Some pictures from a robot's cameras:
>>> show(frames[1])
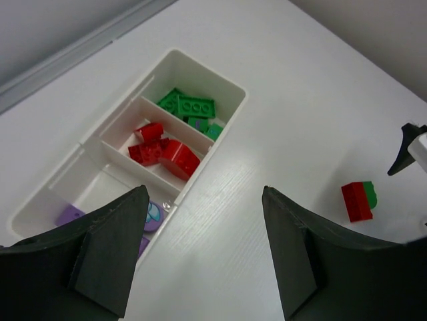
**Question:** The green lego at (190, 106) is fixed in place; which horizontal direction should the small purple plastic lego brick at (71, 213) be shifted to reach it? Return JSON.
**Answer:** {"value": "right"}

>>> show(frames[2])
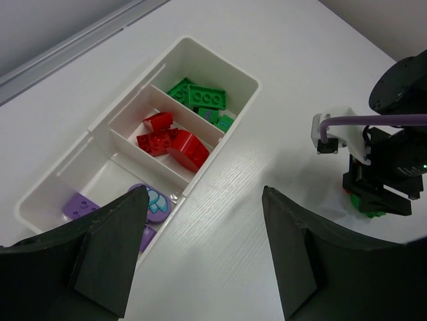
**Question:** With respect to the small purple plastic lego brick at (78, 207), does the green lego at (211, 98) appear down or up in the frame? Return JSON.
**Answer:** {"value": "up"}

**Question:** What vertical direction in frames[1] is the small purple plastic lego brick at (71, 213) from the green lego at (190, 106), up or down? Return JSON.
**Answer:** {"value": "down"}

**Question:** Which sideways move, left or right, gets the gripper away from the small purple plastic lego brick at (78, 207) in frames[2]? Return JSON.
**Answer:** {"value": "right"}

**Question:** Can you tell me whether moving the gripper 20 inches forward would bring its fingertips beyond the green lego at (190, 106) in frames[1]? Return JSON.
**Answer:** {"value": true}

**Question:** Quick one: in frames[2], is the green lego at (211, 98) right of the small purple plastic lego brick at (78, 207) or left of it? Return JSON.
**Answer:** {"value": "right"}

